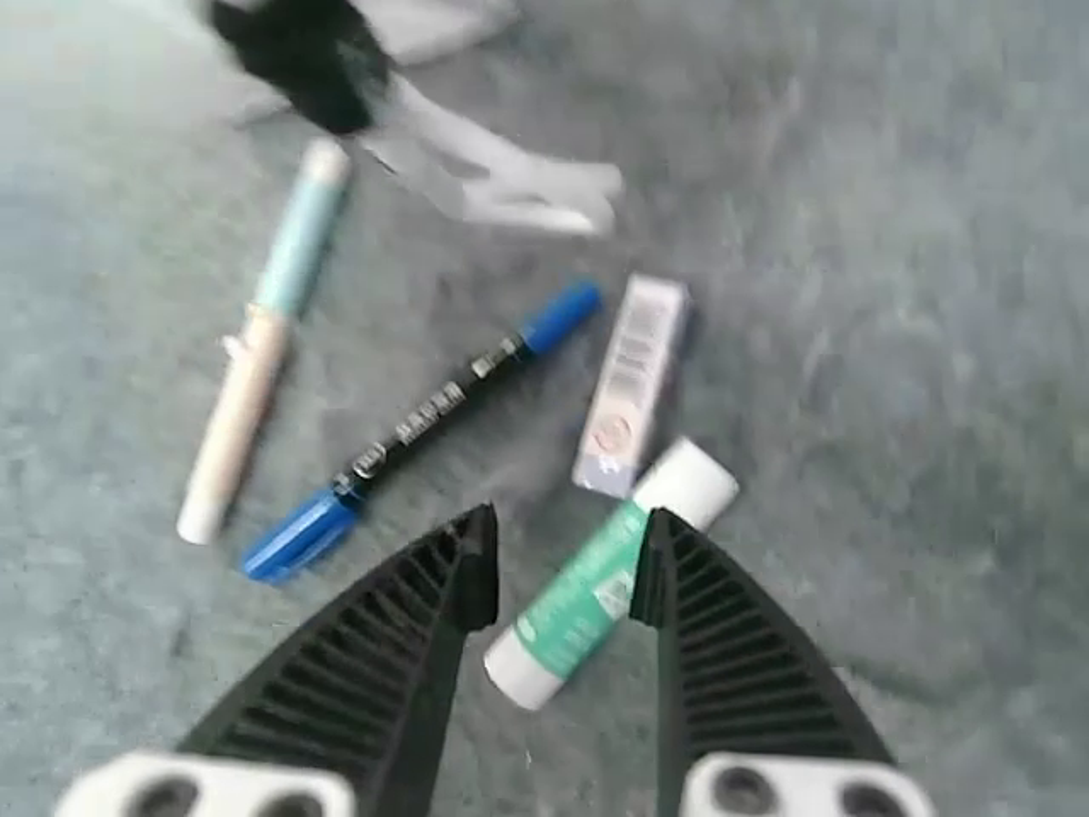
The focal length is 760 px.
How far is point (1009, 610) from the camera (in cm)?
18.1
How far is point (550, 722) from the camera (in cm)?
21.6
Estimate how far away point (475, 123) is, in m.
0.27
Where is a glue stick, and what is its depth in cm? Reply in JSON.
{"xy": [587, 603], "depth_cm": 21.1}
